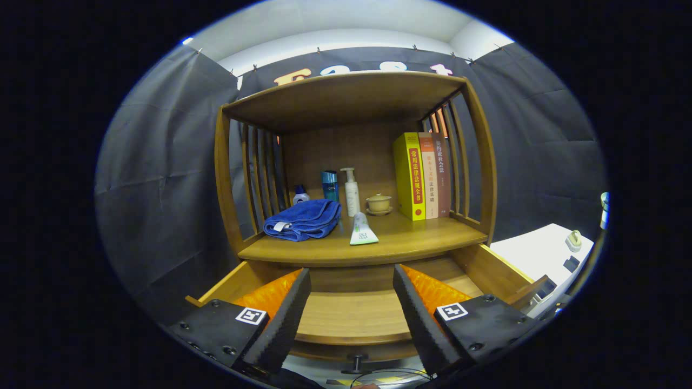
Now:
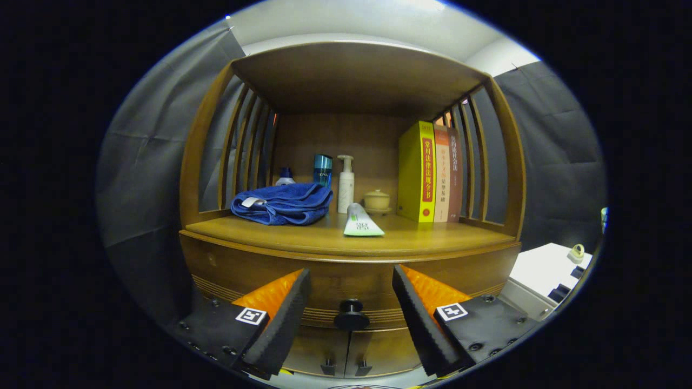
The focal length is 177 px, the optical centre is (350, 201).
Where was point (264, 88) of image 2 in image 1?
[261, 122]
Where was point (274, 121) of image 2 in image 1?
[278, 143]
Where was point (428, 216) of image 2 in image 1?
[420, 215]
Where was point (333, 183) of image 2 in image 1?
[340, 192]
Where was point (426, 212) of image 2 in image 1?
[418, 211]
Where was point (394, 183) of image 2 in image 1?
[393, 184]
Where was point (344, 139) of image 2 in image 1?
[343, 150]
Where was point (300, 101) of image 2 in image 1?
[297, 124]
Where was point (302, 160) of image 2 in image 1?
[311, 175]
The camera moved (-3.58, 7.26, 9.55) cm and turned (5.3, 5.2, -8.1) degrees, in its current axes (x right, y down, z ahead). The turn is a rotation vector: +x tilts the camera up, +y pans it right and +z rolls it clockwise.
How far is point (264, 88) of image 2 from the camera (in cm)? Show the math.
Same point in image 1: (261, 122)
Lens distortion: too large to triangulate
Estimated depth ≈ 32.6 cm
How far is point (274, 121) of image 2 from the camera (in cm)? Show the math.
Same point in image 1: (278, 143)
Lens distortion: too large to triangulate
Estimated depth ≈ 48.5 cm
